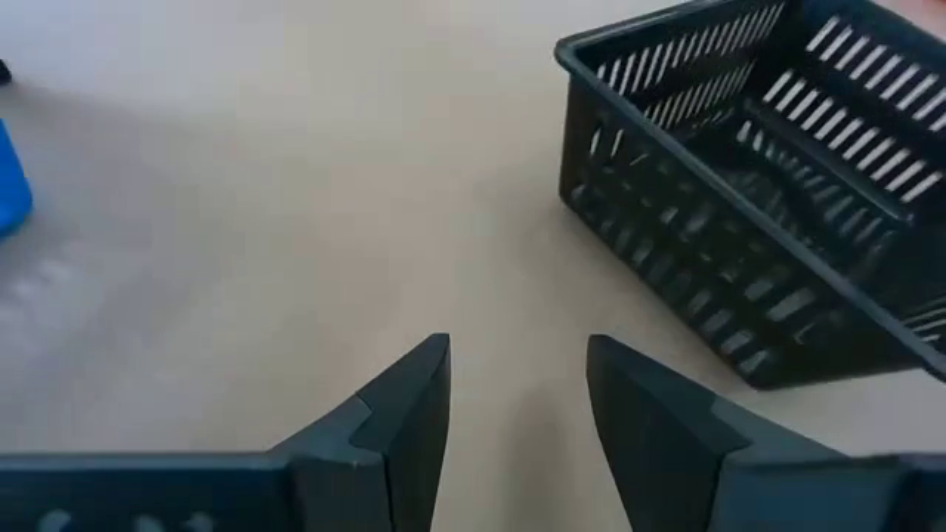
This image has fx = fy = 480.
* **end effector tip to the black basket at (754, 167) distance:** 160 mm
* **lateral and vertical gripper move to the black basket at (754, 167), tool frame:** 110 mm right, 27 mm up
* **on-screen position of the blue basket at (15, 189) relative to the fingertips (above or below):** above
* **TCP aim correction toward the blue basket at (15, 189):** 134 mm left, 32 mm up
